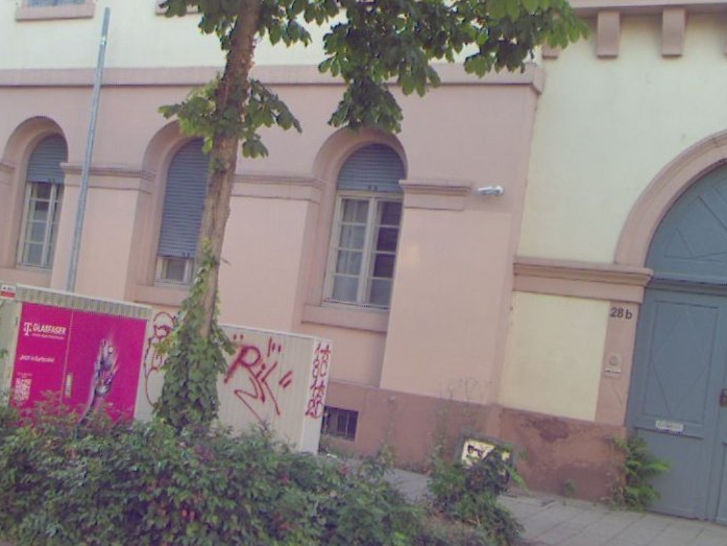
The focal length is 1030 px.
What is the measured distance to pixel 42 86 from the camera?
1497 cm

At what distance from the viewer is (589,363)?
1165 cm

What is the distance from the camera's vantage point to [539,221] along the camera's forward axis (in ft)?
39.6

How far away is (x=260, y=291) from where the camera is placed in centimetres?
1304

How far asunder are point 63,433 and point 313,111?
21.3 feet

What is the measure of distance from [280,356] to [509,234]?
11.2 ft

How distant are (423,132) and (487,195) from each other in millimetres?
1143

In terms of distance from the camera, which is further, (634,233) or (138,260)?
(138,260)

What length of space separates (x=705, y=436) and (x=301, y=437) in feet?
15.1

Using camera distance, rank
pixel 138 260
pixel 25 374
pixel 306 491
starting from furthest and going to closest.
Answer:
pixel 138 260 → pixel 25 374 → pixel 306 491

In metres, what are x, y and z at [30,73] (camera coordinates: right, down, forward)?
(-4.94, -2.84, 15.07)

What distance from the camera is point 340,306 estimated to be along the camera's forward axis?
13.1m

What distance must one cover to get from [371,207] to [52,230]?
530cm

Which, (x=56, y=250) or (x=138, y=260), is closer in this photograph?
(x=138, y=260)

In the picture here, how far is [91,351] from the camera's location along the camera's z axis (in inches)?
333

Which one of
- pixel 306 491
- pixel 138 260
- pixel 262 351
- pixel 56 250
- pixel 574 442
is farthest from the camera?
pixel 56 250

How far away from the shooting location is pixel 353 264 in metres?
13.4

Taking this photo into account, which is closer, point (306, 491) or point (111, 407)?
point (306, 491)

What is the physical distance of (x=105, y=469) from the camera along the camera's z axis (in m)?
6.15

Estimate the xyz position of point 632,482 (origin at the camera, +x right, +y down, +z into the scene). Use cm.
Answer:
(290, 220, 1139)

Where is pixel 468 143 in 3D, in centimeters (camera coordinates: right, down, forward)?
(119, -142, 1212)

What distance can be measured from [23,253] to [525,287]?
25.9 ft

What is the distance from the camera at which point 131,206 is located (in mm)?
14073
